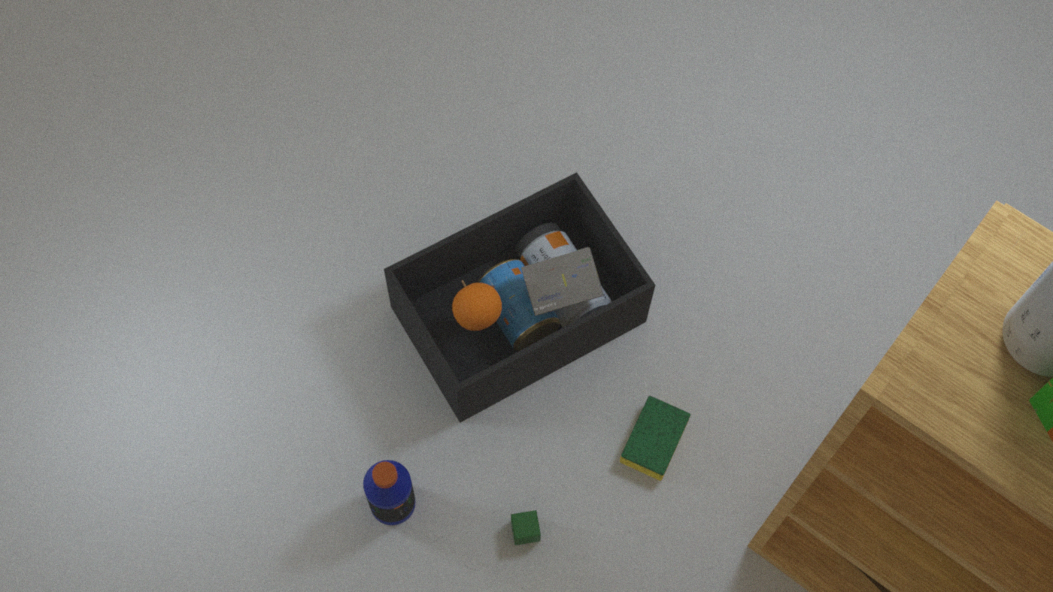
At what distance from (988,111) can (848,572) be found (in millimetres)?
777

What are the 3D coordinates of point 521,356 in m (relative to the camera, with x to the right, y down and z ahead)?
(-0.006, 0.078, 1.601)

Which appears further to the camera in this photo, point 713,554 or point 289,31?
point 289,31

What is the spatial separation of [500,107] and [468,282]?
11.94 inches

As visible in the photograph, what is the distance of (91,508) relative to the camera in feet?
5.34

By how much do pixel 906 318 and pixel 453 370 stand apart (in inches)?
25.37

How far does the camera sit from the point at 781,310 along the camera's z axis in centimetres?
176.8

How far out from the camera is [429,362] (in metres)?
1.67

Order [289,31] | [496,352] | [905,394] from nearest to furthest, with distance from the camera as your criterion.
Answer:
[905,394]
[496,352]
[289,31]

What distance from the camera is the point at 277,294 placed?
1.76 metres

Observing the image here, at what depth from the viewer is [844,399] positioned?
5.618 ft

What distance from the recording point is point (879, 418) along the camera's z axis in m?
1.29

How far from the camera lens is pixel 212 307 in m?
1.75

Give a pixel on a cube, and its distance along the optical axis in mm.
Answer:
(525, 527), 1593 mm

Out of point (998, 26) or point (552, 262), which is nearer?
point (552, 262)

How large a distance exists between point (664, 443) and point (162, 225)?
78.7cm

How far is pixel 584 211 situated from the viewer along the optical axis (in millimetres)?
1744

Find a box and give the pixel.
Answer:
(562, 281)

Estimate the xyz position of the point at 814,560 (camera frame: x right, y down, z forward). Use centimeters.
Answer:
(37.0, 33.9, 159.9)
